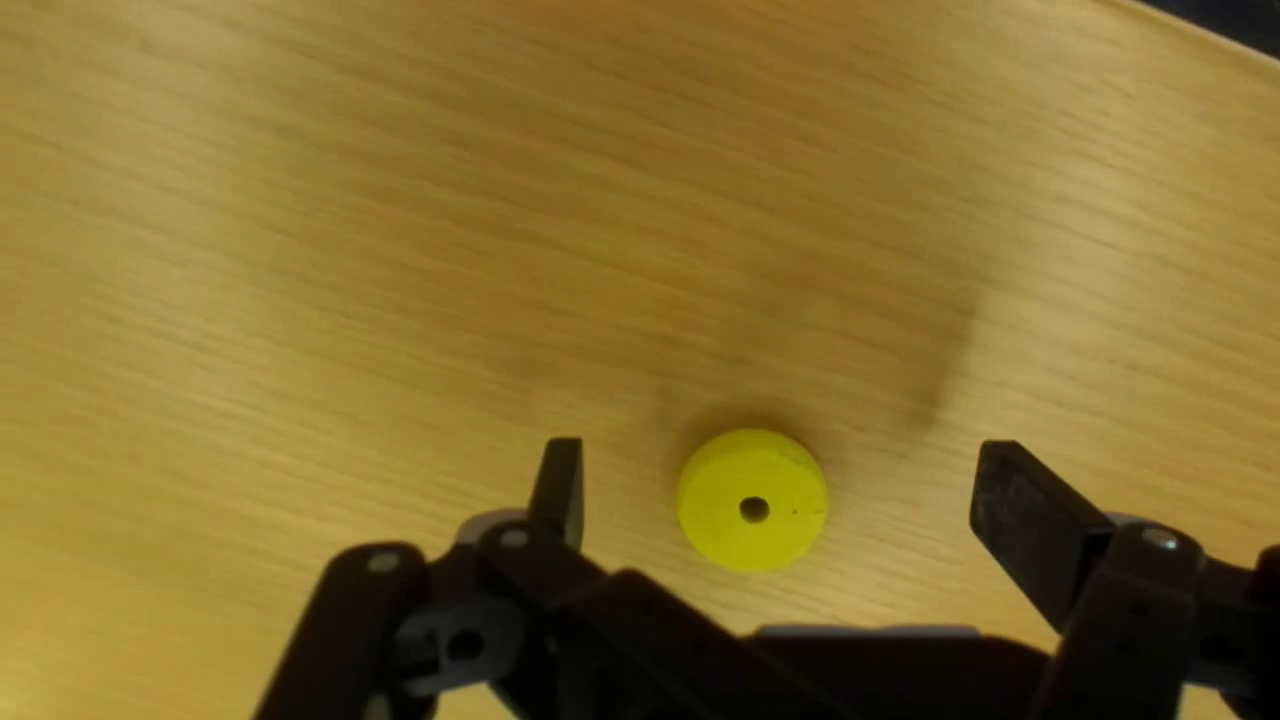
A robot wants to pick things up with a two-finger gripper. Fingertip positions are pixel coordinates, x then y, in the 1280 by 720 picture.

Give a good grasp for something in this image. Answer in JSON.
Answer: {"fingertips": [[637, 504], [867, 482]]}

